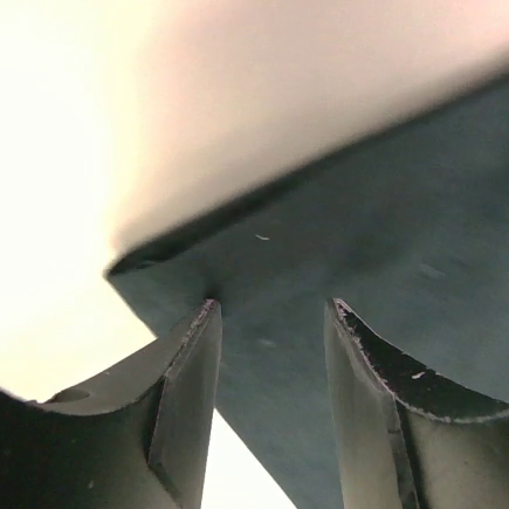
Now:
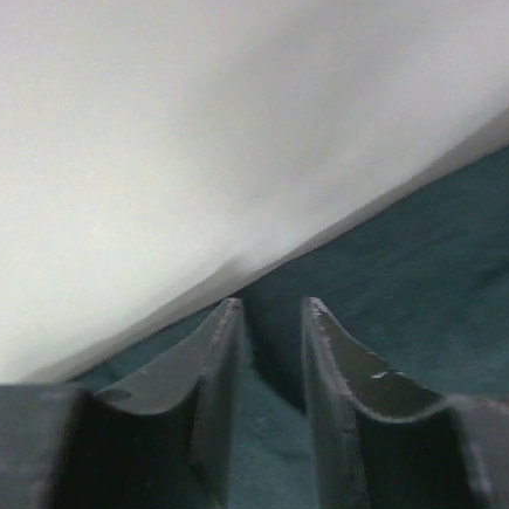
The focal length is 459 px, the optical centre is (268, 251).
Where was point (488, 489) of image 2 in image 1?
on the gripper
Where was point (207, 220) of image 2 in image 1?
[378, 58]
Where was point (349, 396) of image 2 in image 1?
on the gripper
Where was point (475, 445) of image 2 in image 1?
on the gripper
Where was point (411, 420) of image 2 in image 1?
on the gripper
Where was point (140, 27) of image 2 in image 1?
out of view
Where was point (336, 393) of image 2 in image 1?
on the gripper
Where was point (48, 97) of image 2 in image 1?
out of view
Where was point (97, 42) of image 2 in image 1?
out of view
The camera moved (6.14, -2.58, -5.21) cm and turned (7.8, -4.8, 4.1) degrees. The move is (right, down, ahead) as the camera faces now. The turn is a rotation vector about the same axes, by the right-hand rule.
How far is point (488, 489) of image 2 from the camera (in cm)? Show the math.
In image 1: it moves with the camera, so can't triangulate
Depth by eye ~ 3.0 cm
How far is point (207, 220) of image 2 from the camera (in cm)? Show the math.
In image 1: (378, 58)
Lens distortion: small
Corrected for the turn = (378, 58) rotated by (-7.8, 4.8, -4.1) degrees = (402, 116)
Shift in x = 402 - 207 = 195 px
Pixels from centre = 402 - 268 = 134 px
Depth = (focal length * move right - pixels from centre * move ahead) / shift = (459 * 6.14 - 134 * (-5.21)) / 195 = (2818.26 - (-698.14)) / 195 = 3516.4 / 195 = 18.0 cm
